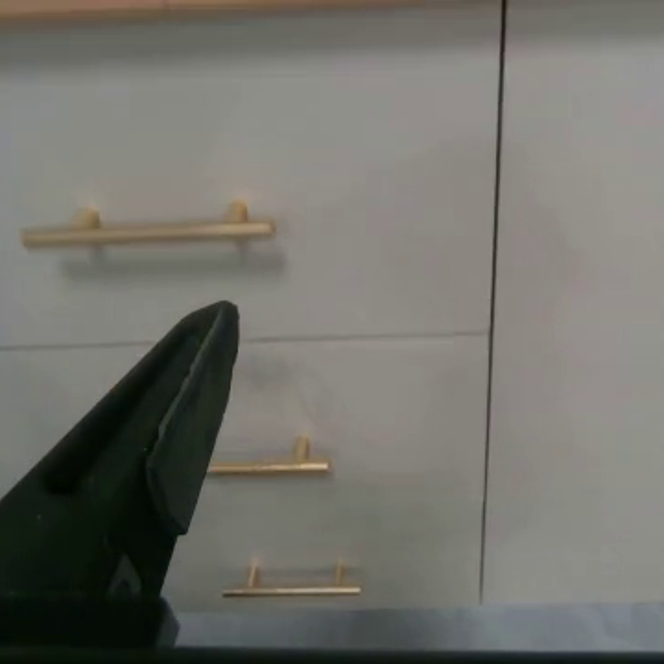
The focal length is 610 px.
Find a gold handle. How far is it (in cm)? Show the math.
Position in the image: (85, 233)
Edges: (22, 231), (264, 219)
Size in the image = √((264 − 22)² + (231 − 219)²) = 242 px
Actual size ≈ 12.9 cm
Distance from the camera = focal length × actual size / size in the image = 610 × 12.9 / 242 = 32.5 cm
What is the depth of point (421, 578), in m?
0.666
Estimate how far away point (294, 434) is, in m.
0.479
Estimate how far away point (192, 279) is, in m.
0.368
